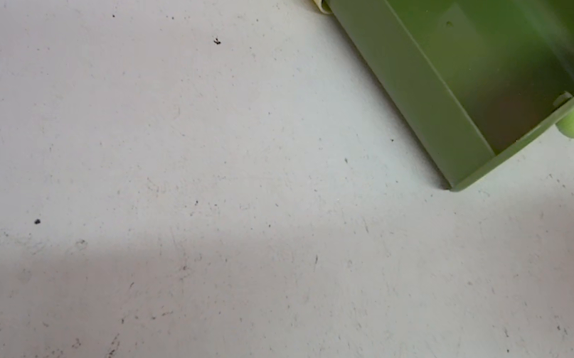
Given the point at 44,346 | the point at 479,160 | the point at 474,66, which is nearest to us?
the point at 44,346

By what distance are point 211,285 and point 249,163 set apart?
0.062 m

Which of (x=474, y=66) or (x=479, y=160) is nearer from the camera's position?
(x=479, y=160)

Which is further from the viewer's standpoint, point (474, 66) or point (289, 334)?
point (474, 66)

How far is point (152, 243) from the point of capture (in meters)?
0.209

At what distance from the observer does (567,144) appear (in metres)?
0.329

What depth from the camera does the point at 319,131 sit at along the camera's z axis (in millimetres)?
264

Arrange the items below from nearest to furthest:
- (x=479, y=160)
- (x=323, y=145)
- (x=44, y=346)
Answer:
(x=44, y=346) → (x=479, y=160) → (x=323, y=145)

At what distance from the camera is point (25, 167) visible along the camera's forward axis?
0.207 metres

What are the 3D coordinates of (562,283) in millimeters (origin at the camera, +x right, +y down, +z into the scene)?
(164, 58, 272)

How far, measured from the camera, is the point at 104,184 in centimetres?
21.5

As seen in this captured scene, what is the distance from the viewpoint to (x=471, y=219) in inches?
10.66

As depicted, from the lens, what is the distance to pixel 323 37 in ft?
0.973

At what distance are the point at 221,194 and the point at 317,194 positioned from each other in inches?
1.96

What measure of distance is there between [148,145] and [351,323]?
0.123 meters

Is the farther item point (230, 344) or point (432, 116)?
point (432, 116)

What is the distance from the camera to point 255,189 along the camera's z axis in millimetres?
236

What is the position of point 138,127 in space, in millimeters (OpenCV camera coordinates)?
(-69, -23, 231)

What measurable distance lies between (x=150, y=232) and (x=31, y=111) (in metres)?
0.073

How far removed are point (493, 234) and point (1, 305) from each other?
0.243m

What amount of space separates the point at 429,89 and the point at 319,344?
13.4 cm

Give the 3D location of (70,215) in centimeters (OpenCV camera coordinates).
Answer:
(-8.9, 1.4, 20.4)

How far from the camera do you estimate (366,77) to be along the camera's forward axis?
11.57 inches
